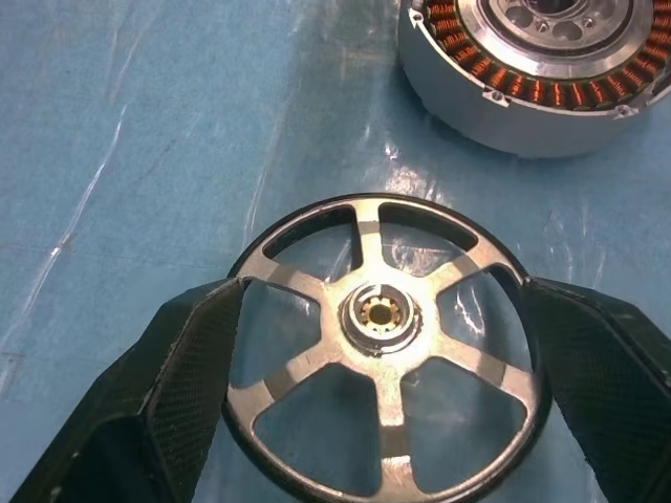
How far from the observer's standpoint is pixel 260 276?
0.377 feet

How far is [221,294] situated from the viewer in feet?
0.286

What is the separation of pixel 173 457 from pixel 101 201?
105mm

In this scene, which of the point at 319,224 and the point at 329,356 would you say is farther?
the point at 319,224

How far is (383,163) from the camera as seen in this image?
0.140m

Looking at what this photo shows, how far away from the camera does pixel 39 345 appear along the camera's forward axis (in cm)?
12.8

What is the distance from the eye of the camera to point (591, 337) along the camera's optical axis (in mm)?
75

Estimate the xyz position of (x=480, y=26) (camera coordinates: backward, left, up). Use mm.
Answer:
(-126, -44, 71)

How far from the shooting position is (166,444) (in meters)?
0.062

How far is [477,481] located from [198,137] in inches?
5.23

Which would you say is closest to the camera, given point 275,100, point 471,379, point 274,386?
point 274,386

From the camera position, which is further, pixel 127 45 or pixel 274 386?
pixel 127 45

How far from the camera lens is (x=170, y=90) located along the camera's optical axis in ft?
0.493

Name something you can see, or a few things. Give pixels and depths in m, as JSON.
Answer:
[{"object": "spoked rotor", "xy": [382, 346], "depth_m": 0.104}]

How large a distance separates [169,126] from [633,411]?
152mm

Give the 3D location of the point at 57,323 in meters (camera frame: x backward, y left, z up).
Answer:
(-0.129, 0.089, -0.021)

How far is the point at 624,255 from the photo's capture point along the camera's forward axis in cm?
13.0

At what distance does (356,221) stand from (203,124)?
68mm
